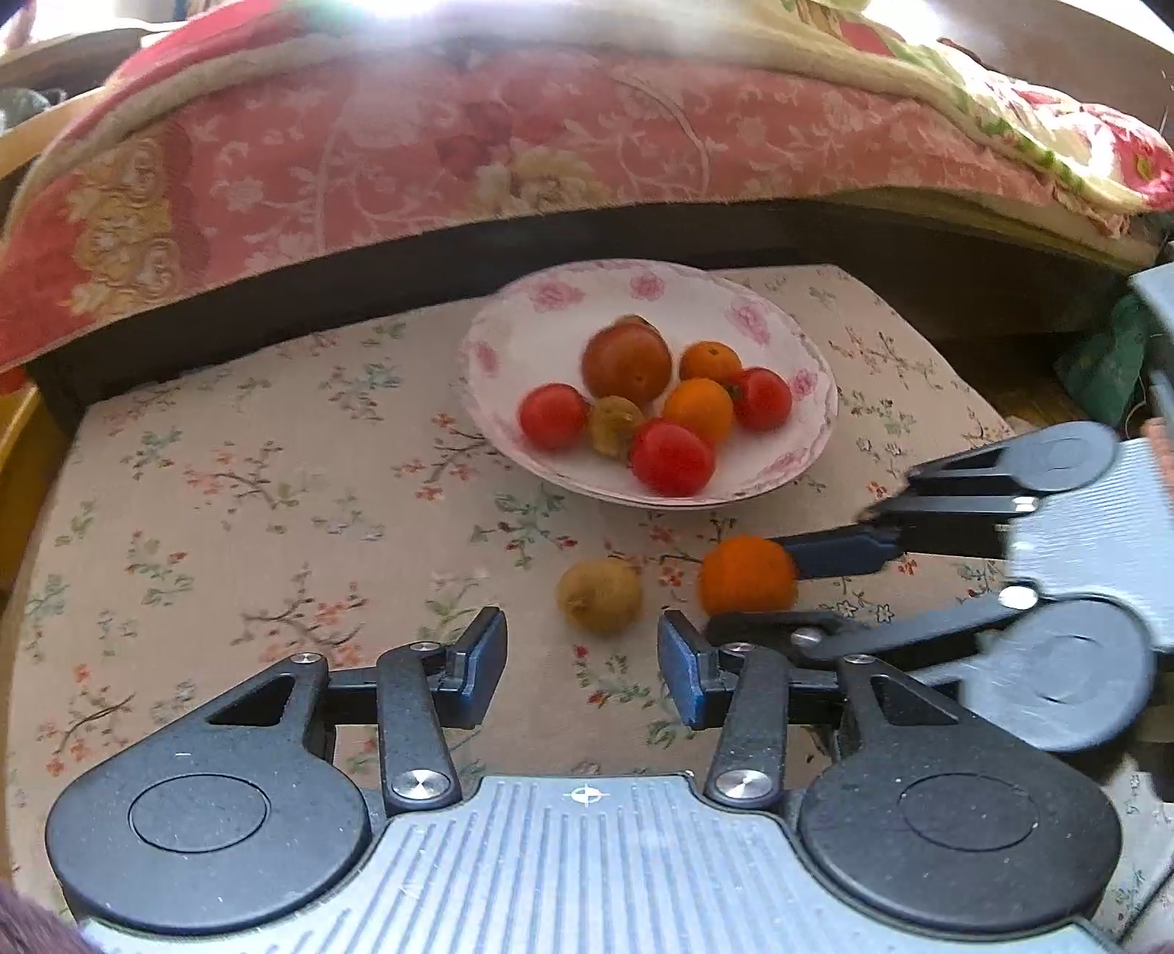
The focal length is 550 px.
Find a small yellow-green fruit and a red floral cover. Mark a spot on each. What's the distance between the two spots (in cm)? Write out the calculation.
Small yellow-green fruit: pixel (600, 595), depth ≈ 18.4 cm
Red floral cover: pixel (441, 162), depth ≈ 26.5 cm
Gap across the image ≈ 24.1 cm
Depth gap = 26.5 − 18.4 = 8.1 cm
Straight-line distance = √(gap across the image² + depth gap²) = √(24.1² + 8.1²) = 25.4 cm
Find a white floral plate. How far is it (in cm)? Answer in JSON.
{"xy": [778, 316], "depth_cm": 27.6}
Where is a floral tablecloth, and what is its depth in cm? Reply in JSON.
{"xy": [221, 514], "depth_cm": 21.3}
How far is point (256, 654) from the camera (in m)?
0.18
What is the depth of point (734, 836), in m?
0.05
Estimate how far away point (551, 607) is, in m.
0.20
